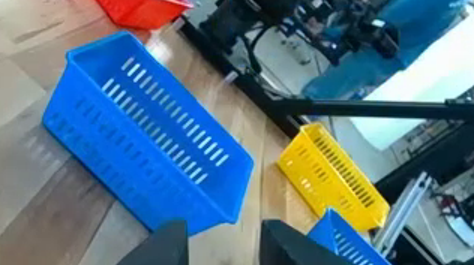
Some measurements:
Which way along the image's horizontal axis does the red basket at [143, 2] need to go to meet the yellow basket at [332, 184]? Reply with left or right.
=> right
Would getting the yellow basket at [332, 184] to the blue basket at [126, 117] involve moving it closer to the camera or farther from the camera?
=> closer
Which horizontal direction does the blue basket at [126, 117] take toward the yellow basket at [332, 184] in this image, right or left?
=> right
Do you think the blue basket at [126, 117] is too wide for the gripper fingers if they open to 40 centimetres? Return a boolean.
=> false
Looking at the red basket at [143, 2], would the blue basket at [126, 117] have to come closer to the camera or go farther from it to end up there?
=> farther
